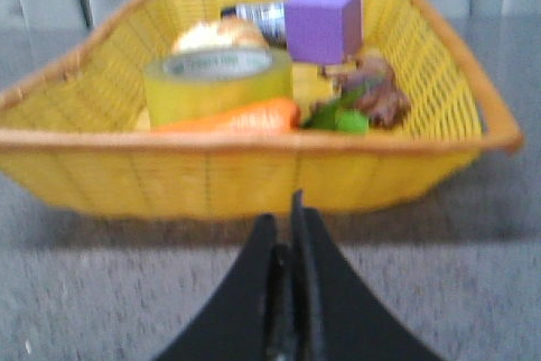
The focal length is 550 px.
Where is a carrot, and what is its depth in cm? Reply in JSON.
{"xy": [274, 116], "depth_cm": 34.0}
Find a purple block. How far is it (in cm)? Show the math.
Pixel: (322, 16)
Edges: (285, 25), (361, 25)
Span in pixels = 361 − 285 = 76 px
Real span ≈ 7.7 cm
Depth = focal length × real span / span in pixels = 550 × 7.7 / 76 = 55.7 cm
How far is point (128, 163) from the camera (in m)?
0.287
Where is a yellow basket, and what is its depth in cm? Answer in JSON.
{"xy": [108, 178], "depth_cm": 29.7}
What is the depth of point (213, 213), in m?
0.318
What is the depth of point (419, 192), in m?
0.309
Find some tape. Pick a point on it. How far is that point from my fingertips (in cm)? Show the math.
Where the fingertips would meet: pixel (291, 255), depth ≈ 11.7 cm
Tape: pixel (207, 82), depth ≈ 36.6 cm
Ahead = object depth − fingertip depth = 36.6 − 11.7 = 24.9 cm
Right of the fingertips ≈ -4.9 cm
Down from the fingertips ≈ -4.6 cm
Straight-line distance = √(ahead² + right² + down²) = √(24.9² + (-4.9)² + (-4.6)²) = 25.8 cm
